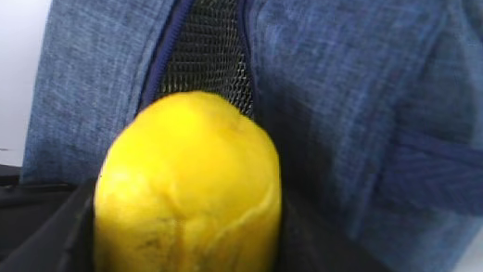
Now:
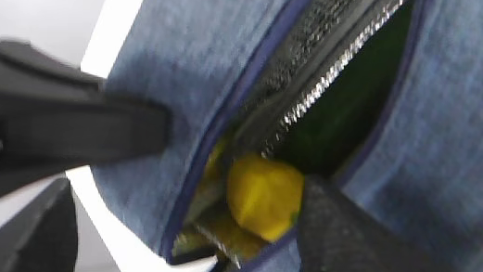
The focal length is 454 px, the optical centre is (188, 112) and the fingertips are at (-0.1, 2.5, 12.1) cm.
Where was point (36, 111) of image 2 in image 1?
out of view
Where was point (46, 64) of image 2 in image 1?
out of view
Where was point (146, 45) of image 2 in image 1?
[45, 132]
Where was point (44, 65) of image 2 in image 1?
out of view
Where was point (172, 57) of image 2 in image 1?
[70, 140]
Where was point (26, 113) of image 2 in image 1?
out of view
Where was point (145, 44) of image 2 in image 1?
[44, 132]
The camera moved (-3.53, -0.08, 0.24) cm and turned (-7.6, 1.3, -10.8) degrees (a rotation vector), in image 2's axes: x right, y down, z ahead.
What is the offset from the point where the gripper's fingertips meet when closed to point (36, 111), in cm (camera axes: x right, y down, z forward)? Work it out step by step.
In image 1: out of view, so can't triangulate
Depth by eye: about 15.2 cm
Right of the camera = (x - centre x) * depth / focal length = (36 - 188) * 15.2 / 454 = -5.1 cm
Down from the camera = (y - centre y) * depth / focal length = (111 - 112) * 15.2 / 454 = 0.0 cm
From the fingertips = (right, down, depth) - fingertips = (-5.1, 0.0, 15.2) - (-0.1, 2.5, 12.1) = (-5.0, -2.5, 3.1) cm
Between the fingers? no
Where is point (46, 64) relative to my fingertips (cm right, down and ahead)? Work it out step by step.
In image 1: out of view, so can't triangulate
Depth by eye: about 17.2 cm
Right of the camera = (x - centre x) * depth / focal length = (46 - 188) * 17.2 / 454 = -5.4 cm
Down from the camera = (y - centre y) * depth / focal length = (64 - 112) * 17.2 / 454 = -1.8 cm
From the fingertips = (right, down, depth) - fingertips = (-5.4, -1.8, 17.2) - (-0.1, 2.5, 12.1) = (-5.3, -4.3, 5.1) cm
Between the fingers? no
